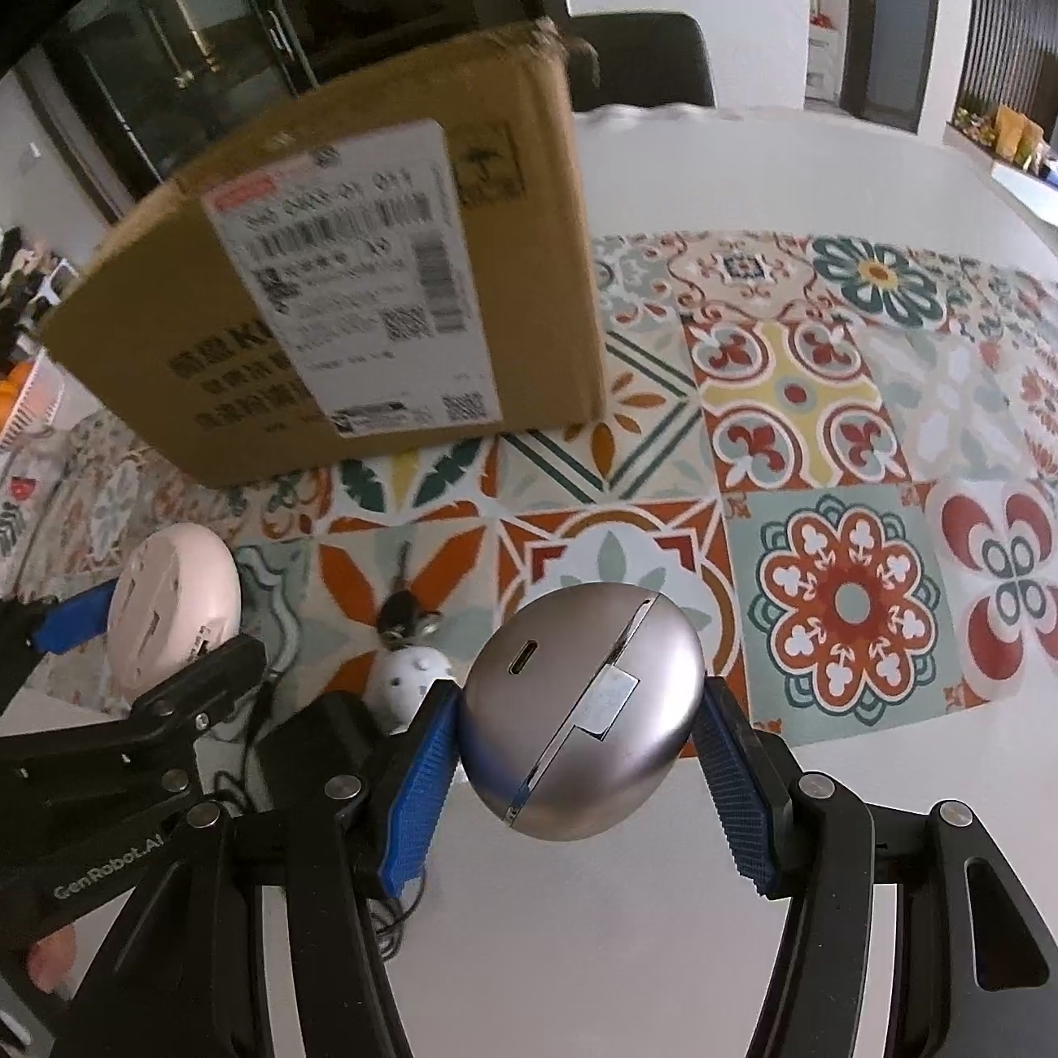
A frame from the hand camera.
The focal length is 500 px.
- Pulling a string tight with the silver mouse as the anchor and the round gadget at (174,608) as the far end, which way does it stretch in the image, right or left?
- Left
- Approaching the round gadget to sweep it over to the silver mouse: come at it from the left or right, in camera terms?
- Left
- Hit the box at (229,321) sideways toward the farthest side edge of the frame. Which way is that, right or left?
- Right
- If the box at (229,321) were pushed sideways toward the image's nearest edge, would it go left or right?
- Left
